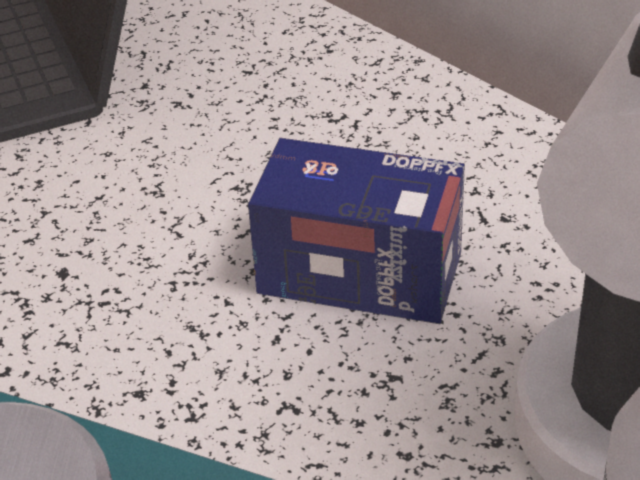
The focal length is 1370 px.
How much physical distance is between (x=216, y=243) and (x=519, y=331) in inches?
8.08

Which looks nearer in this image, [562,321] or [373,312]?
[562,321]

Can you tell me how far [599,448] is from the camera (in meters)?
0.706

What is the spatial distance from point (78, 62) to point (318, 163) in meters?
0.277

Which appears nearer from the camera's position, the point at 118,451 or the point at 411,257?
the point at 118,451

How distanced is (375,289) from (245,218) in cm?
12.6

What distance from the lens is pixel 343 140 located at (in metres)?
0.961

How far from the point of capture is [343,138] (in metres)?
0.963

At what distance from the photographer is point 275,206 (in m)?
0.796

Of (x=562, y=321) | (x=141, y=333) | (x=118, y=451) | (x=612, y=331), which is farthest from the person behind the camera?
(x=141, y=333)

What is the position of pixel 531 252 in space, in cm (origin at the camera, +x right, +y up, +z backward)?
(13.4, -0.8, -86.8)

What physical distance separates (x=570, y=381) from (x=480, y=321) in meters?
0.097

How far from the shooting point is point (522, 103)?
0.985 meters

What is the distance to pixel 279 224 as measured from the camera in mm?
804

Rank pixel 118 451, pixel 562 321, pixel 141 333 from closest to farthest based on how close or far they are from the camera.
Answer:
pixel 118 451 → pixel 562 321 → pixel 141 333

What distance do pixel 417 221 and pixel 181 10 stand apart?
39.4 centimetres

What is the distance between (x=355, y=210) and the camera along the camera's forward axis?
31.12 inches

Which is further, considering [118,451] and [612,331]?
[612,331]

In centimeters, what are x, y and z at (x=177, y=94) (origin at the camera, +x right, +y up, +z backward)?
(-10.5, 10.7, -100.9)

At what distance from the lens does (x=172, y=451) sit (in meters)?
0.504

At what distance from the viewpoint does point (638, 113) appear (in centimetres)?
56.0

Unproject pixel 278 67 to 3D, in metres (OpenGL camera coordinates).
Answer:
(-0.031, 0.130, -1.030)

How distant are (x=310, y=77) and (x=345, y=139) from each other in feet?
0.263
